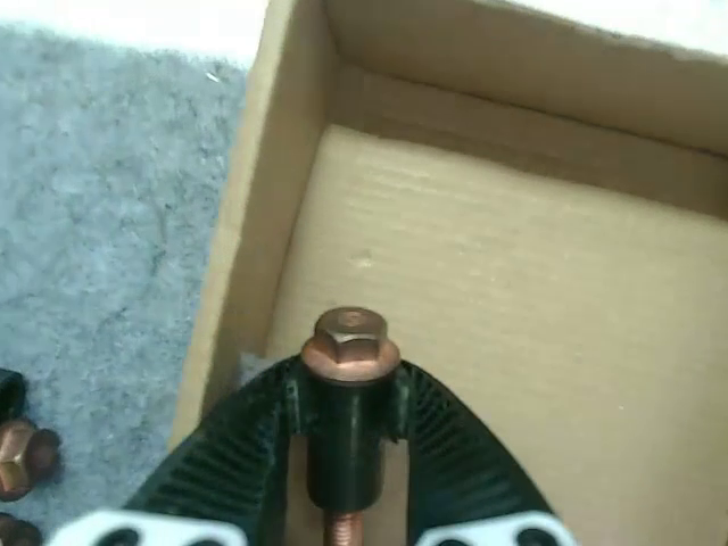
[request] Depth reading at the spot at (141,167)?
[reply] 13.7 cm
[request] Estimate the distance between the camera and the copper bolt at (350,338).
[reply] 10.7 cm
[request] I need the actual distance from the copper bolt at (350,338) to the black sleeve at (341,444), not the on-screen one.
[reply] 2.3 cm
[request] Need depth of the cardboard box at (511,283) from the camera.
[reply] 14.0 cm
